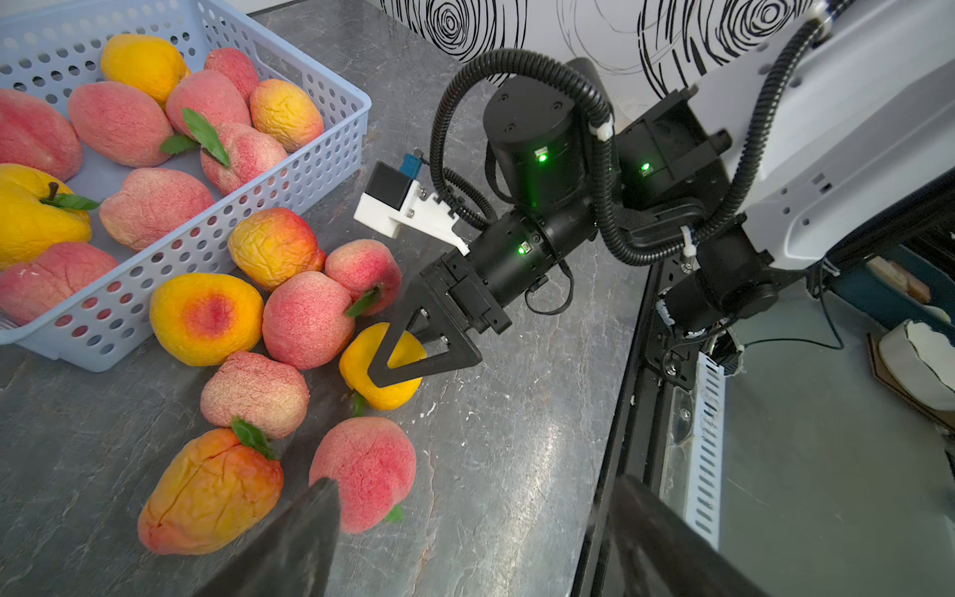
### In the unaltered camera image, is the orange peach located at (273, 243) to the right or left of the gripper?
left

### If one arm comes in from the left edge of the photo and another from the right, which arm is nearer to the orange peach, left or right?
left

